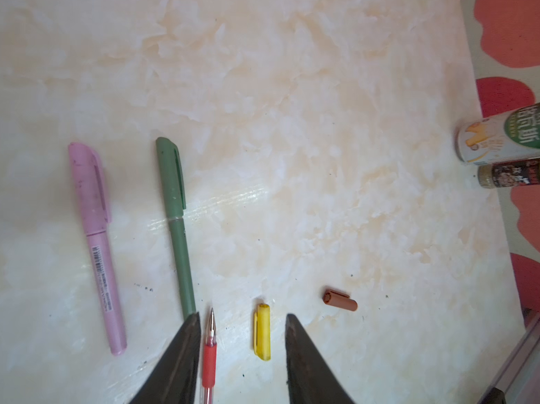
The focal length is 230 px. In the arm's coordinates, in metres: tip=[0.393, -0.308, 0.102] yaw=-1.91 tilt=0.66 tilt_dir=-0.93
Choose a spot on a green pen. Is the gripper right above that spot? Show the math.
Green pen: pixel (175, 223)
Where the gripper would land: (191, 269)
Gap right in the picture ≈ -0.013 m
Gap up in the picture ≈ 0.035 m
Picture right, in the arm's axes = (cos(yaw), sin(yaw)) = (cos(-1.91), sin(-1.91)) = (-0.333, -0.943)
Picture up, in the arm's axes = (-sin(yaw), cos(yaw)) = (0.943, -0.333)
Move = gap right × picture right + gap up × picture up = -0.013 × (-0.333, -0.943) + 0.035 × (0.943, -0.333) = (0.037, 0.001) m
Target = tip + move = (0.393, -0.308) + (0.037, 0.001) = (0.430, -0.307) m
Distance to move = √(0.037² + 0.001²) = 0.037 m
Lined up (within 0.02 m)? 0.037 ≥ 0.02, so no
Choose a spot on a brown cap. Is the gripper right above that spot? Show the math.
Brown cap: pixel (339, 300)
Where the gripper would land: (191, 269)
Gap right in the picture ≈ 0.154 m
Gap up in the picture ≈ -0.044 m
Picture right, in the arm's axes = (cos(yaw), sin(yaw)) = (cos(-1.91), sin(-1.91)) = (-0.333, -0.943)
Picture up, in the arm's axes = (-sin(yaw), cos(yaw)) = (0.943, -0.333)
Move = gap right × picture right + gap up × picture up = 0.154 × (-0.333, -0.943) + (-0.044) × (0.943, -0.333) = (-0.093, -0.131) m
Target = tip + move = (0.393, -0.308) + (-0.093, -0.131) = (0.300, -0.439) m
Distance to move = √((-0.093)² + (-0.131)²) = 0.161 m
Lined up (within 0.02 m)? 0.161 ≥ 0.02, so no
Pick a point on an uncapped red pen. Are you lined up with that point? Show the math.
Uncapped red pen: pixel (209, 352)
Where the gripper would land: (191, 269)
Gap right in the picture ≈ 0.016 m
Gap up in the picture ≈ -0.062 m
Picture right, in the arm's axes = (cos(yaw), sin(yaw)) = (cos(-1.91), sin(-1.91)) = (-0.333, -0.943)
Picture up, in the arm's axes = (-sin(yaw), cos(yaw)) = (0.943, -0.333)
Move = gap right × picture right + gap up × picture up = 0.016 × (-0.333, -0.943) + (-0.062) × (0.943, -0.333) = (-0.064, 0.006) m
Target = tip + move = (0.393, -0.308) + (-0.064, 0.006) = (0.329, -0.302) m
Distance to move = √((-0.064)² + 0.006²) = 0.064 m
Lined up (within 0.02 m)? 0.064 ≥ 0.02, so no
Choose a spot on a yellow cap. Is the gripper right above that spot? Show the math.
Yellow cap: pixel (263, 330)
Where the gripper would land: (191, 269)
Gap right in the picture ≈ 0.064 m
Gap up in the picture ≈ -0.055 m
Picture right, in the arm's axes = (cos(yaw), sin(yaw)) = (cos(-1.91), sin(-1.91)) = (-0.333, -0.943)
Picture up, in the arm's axes = (-sin(yaw), cos(yaw)) = (0.943, -0.333)
Move = gap right × picture right + gap up × picture up = 0.064 × (-0.333, -0.943) + (-0.055) × (0.943, -0.333) = (-0.073, -0.042) m
Target = tip + move = (0.393, -0.308) + (-0.073, -0.042) = (0.320, -0.350) m
Distance to move = √((-0.073)² + (-0.042)²) = 0.084 m
Lined up (within 0.02 m)? 0.084 ≥ 0.02, so no
